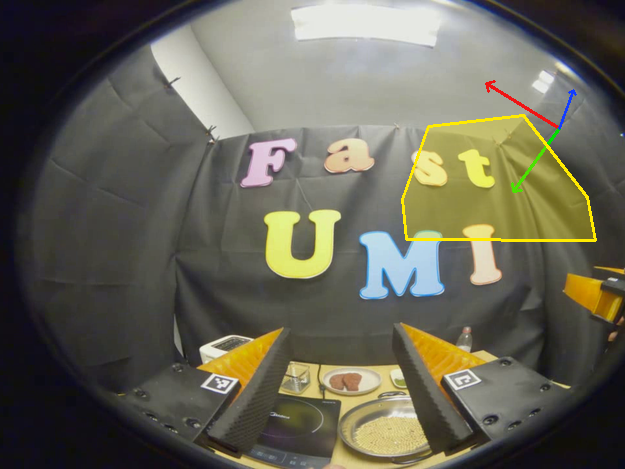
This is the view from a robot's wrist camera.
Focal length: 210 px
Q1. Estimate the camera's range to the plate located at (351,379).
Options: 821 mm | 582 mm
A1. 582 mm

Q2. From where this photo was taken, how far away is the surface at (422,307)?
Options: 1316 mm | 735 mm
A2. 735 mm

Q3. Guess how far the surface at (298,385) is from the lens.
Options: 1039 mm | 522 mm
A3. 522 mm

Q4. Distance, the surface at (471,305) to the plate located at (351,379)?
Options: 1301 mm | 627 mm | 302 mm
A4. 627 mm

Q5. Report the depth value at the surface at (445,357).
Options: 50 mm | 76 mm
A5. 76 mm

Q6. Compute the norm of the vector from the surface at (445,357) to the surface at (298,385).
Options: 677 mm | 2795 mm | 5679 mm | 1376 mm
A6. 677 mm

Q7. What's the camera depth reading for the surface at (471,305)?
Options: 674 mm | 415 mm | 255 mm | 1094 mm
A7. 674 mm

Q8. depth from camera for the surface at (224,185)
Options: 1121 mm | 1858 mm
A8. 1121 mm

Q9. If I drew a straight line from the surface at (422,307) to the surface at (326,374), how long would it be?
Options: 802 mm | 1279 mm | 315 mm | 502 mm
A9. 502 mm

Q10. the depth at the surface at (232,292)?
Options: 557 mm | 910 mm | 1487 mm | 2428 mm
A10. 910 mm

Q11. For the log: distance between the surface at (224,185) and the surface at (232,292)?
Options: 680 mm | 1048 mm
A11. 680 mm

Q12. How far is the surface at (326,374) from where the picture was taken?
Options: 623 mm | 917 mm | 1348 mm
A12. 623 mm

